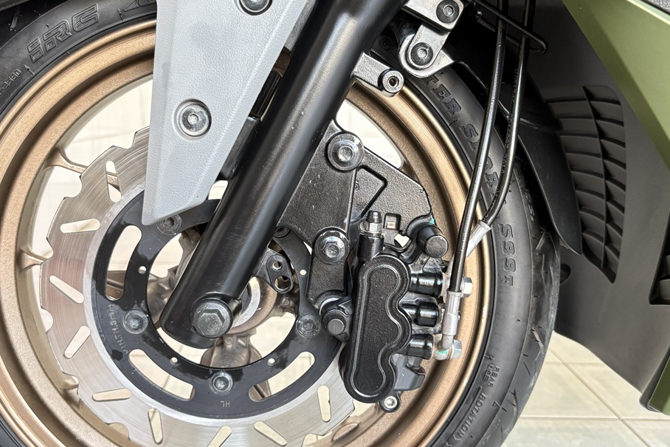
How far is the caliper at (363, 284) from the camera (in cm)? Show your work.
Edges: (323, 141), (423, 380)
True size ≈ 18.3 cm
Size in the image = sqrt((423 - 323)^2 + (380 - 141)^2) = 259 px
Focal length ≈ 710 px
Distance = focal length * true size / size in the image = 710 * 18.3 / 259 = 50.2 cm
